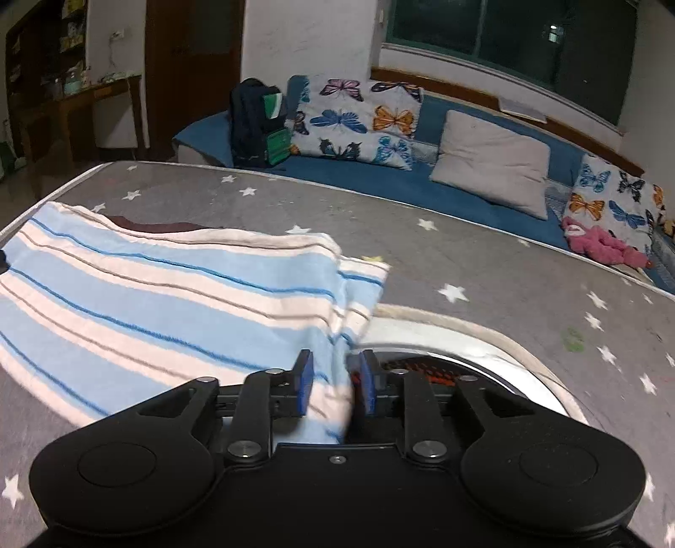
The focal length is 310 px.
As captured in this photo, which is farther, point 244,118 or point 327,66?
point 327,66

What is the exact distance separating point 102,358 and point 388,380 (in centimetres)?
18.8

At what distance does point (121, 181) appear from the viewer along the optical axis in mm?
381

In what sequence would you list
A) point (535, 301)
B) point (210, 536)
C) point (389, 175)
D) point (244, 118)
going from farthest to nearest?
point (389, 175), point (244, 118), point (535, 301), point (210, 536)

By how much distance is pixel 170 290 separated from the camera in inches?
8.21

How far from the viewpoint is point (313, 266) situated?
8.92 inches

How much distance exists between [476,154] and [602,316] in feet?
4.32

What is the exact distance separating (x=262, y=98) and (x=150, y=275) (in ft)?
3.66

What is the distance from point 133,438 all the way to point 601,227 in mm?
1852

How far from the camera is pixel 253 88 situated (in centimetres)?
104.0

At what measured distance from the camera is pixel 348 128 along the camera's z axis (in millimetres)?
1370

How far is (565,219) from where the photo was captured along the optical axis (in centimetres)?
122.3

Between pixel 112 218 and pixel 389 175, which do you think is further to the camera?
pixel 389 175

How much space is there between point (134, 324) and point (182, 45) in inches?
102.57

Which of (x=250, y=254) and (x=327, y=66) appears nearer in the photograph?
(x=250, y=254)

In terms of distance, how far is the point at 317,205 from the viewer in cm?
35.4

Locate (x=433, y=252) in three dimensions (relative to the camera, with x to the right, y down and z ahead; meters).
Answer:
(0.097, -0.031, 0.310)

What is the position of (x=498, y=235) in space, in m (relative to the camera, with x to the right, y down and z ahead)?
(0.203, -0.060, 0.361)

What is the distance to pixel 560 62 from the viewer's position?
1.53m

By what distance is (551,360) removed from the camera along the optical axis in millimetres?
215

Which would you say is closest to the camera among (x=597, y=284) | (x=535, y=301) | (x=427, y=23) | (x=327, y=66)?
(x=535, y=301)

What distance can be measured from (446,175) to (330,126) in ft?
1.95

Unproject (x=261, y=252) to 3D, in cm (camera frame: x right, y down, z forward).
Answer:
(-6.0, -2.3, 24.4)
